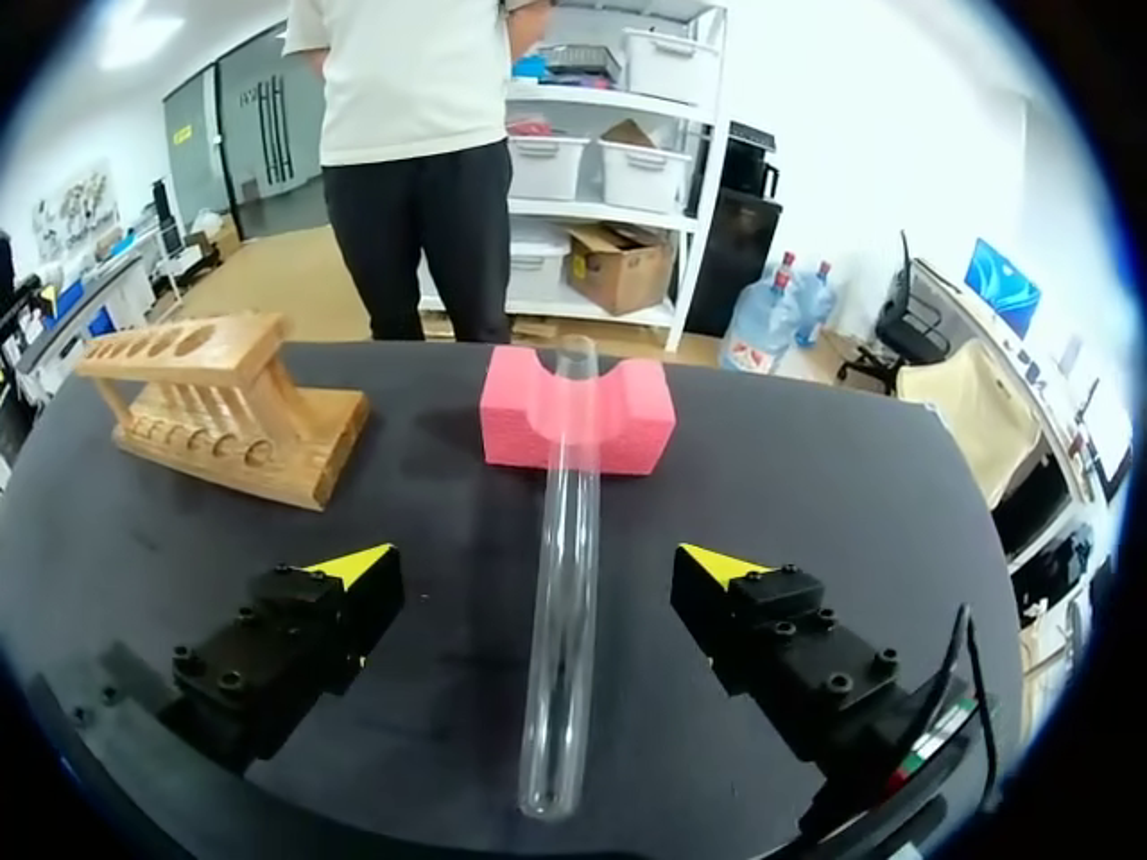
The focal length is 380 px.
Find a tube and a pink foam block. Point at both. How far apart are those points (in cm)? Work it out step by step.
Tube: at (556, 735), depth: about 7.9 cm
Pink foam block: at (631, 430), depth: about 15.6 cm
Difference in the image plane: about 9.1 cm
Depth difference = 15.6 - 7.9 = 7.7 cm
Distance = sqrt(difference in the image plane^2 + depth difference^2) = sqrt(9.1^2 + 7.7^2) = 11.9 cm
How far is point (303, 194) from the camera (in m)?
2.562
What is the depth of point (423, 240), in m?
0.624
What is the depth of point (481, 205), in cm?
58.0
